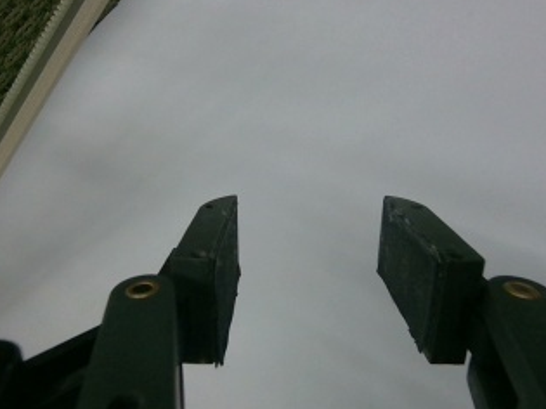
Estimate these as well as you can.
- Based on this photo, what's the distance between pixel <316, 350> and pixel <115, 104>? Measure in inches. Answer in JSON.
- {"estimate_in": 9.8}
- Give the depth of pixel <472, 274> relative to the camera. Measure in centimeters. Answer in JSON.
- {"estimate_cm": 6.5}
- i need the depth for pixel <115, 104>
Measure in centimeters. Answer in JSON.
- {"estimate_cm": 30.6}
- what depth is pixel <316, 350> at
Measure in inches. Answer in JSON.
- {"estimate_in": 6.7}
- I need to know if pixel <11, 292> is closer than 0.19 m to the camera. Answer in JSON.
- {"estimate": false}
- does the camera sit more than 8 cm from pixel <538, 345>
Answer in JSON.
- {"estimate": false}
